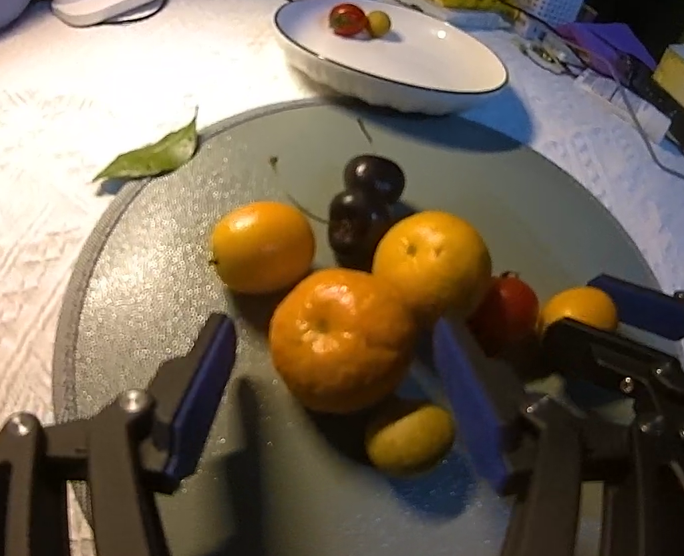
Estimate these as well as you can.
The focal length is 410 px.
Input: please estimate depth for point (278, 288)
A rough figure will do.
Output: Looks like 6 in.
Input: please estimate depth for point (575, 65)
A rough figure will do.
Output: Looks like 15 in.
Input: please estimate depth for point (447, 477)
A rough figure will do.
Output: Looks like 5 in.
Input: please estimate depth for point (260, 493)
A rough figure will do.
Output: Looks like 4 in.
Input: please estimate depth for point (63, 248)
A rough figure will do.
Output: Looks like 6 in.
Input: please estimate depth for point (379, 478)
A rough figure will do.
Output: Looks like 5 in.
